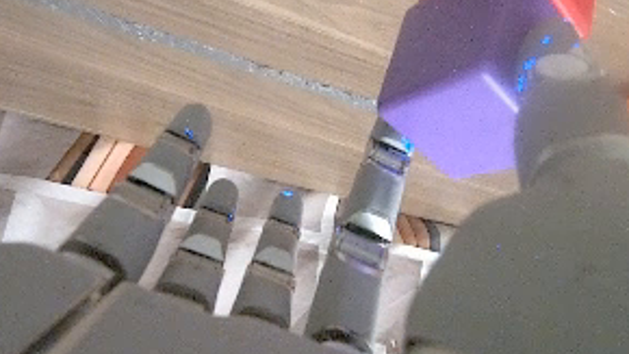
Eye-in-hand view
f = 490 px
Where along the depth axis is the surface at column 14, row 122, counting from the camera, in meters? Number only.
0.569
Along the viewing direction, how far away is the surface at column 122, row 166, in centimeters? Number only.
60.2
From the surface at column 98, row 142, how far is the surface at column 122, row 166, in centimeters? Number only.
3.8
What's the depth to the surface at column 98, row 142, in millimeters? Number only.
596
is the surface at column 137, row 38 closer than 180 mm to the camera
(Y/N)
N
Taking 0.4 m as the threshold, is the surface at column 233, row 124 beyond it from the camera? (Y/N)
Y
